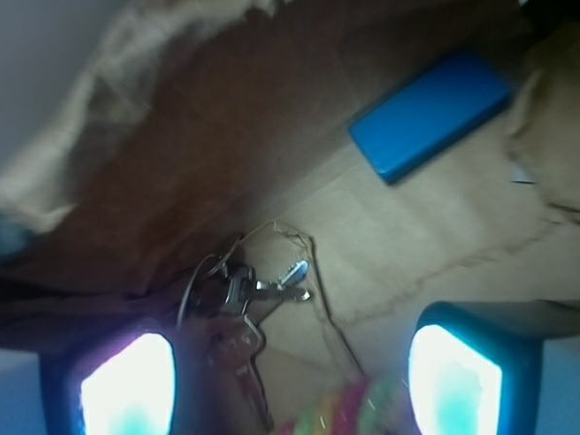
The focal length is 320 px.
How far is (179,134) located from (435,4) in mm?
111

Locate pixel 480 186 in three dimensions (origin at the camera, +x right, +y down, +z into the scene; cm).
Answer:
(8.1, -1.3, 13.4)

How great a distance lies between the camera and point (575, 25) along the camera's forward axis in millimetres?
122

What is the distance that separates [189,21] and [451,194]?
12.0 cm

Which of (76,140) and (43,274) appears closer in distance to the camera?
(76,140)

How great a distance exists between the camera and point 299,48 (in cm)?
11.9

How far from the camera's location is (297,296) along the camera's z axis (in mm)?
149

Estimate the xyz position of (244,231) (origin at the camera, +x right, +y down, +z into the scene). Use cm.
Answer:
(-2.4, 0.7, 16.7)

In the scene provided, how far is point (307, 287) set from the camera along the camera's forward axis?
149 millimetres

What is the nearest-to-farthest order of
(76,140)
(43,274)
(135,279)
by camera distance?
(76,140) → (43,274) → (135,279)

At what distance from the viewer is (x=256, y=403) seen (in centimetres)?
14.4

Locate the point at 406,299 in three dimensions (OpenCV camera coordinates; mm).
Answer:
(50, 35, 135)

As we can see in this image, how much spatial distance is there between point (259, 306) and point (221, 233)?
0.044 meters

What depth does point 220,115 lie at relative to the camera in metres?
0.131

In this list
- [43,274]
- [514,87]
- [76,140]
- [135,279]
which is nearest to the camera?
[76,140]

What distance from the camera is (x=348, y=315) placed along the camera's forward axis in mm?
141

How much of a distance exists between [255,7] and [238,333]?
13.5cm

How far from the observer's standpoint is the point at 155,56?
0.082m

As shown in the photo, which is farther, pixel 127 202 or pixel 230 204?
pixel 230 204

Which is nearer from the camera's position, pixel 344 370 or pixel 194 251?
pixel 344 370

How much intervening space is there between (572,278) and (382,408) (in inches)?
3.45

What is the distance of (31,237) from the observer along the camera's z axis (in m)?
0.073

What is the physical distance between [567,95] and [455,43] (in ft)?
0.169
